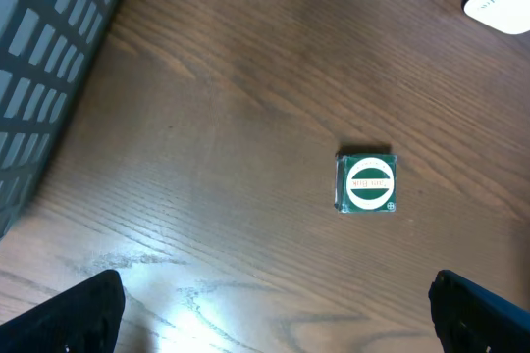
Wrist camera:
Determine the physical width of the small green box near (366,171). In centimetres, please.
6.6
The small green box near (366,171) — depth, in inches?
13.5
